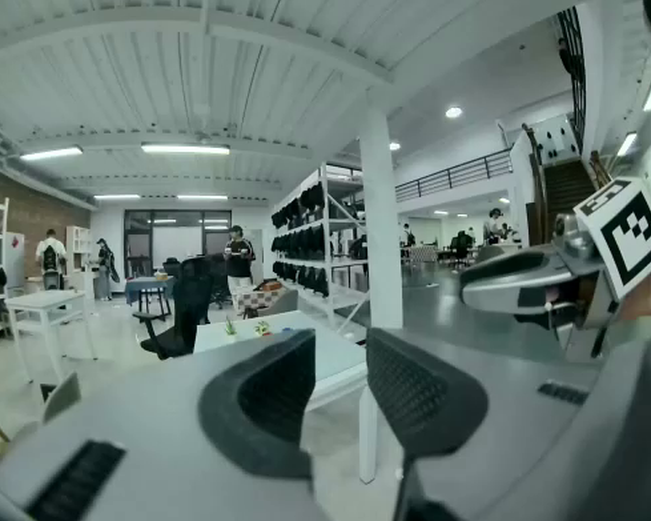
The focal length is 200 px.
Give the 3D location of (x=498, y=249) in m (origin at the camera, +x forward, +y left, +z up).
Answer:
(1.952, -2.094, 0.071)

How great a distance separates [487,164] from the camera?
500.4cm

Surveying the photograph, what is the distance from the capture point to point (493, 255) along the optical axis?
6.604 feet

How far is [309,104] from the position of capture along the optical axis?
6.533 ft

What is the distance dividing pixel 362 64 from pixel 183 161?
3511mm

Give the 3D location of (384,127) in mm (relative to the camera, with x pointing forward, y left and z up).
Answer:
(1818, -626, 1432)

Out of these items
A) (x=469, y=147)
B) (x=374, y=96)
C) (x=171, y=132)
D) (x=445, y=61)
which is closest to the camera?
(x=445, y=61)

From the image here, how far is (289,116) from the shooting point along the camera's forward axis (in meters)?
2.204

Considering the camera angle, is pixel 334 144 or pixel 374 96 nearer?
pixel 374 96

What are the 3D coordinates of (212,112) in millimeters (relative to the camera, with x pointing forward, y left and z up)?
(1920, 1451, 1783)

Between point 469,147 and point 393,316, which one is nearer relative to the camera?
point 393,316

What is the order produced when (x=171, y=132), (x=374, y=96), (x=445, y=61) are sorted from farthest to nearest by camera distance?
1. (x=171, y=132)
2. (x=374, y=96)
3. (x=445, y=61)

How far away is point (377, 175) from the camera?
1.812m

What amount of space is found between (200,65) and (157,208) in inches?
189.69

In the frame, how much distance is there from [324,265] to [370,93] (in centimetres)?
192.9

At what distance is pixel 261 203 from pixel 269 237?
113.7cm

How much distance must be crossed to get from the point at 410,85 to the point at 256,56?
146.0cm

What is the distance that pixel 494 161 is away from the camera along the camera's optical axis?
4.841m

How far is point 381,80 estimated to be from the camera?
1.361 meters

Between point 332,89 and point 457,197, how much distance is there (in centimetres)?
617.7

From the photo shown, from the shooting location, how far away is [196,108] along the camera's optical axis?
4.774 ft

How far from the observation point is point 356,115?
204.6 cm

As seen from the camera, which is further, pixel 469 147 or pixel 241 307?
pixel 469 147
